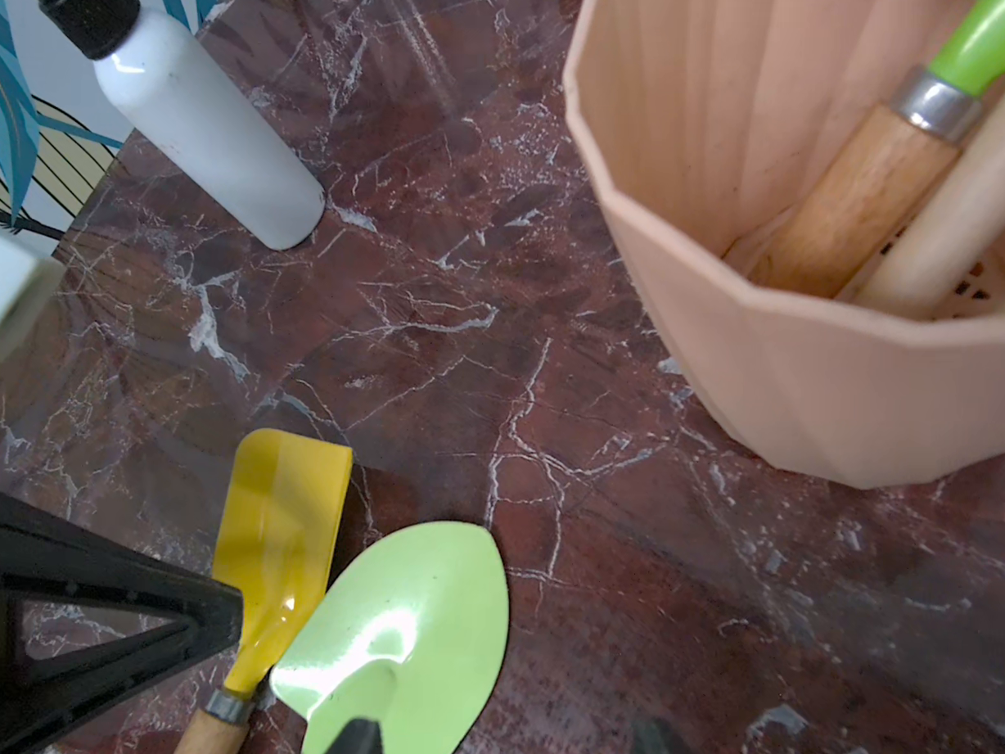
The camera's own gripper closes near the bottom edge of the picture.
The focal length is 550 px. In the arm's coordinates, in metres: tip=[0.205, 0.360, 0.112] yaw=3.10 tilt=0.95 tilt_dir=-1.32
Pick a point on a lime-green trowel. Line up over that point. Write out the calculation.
Lime-green trowel: at (394, 656)
Spot straight below the gripper: (617, 729)
Gap right in the picture: about -0.085 m
Gap up in the picture: about 0.021 m
Picture right, in the arm's axes = (cos(yaw), sin(yaw)) = (cos(3.10), sin(3.10)) = (-0.999, 0.042)
Picture up, in the arm's axes = (-sin(yaw), cos(yaw)) = (-0.042, -0.999)
Move = gap right * picture right + gap up * picture up = -0.085 * (-0.999, 0.042) + 0.021 * (-0.042, -0.999) = (0.084, -0.025) m
New position = tip + move = (0.205, 0.360) + (0.084, -0.025) = (0.289, 0.335) m
Length of the move = sqrt(0.084^2 + (-0.025)^2) = 0.088 m
Lined up already (within 0.02 m)? 0.088 >= 0.02, so no
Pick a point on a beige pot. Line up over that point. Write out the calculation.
Beige pot: at (737, 53)
Spot straight below the gripper: (617, 729)
Gap right in the picture: about 0.063 m
Gap up in the picture: about 0.169 m
Picture right, in the arm's axes = (cos(yaw), sin(yaw)) = (cos(3.10), sin(3.10)) = (-0.999, 0.042)
Picture up, in the arm's axes = (-sin(yaw), cos(yaw)) = (-0.042, -0.999)
Move = gap right * picture right + gap up * picture up = 0.063 * (-0.999, 0.042) + 0.169 * (-0.042, -0.999) = (-0.070, -0.166) m
New position = tip + move = (0.205, 0.360) + (-0.070, -0.166) = (0.135, 0.194) m
Length of the move = sqrt((-0.070)^2 + (-0.166)^2) = 0.180 m
Lined up already (within 0.02 m)? 0.180 >= 0.02, so no
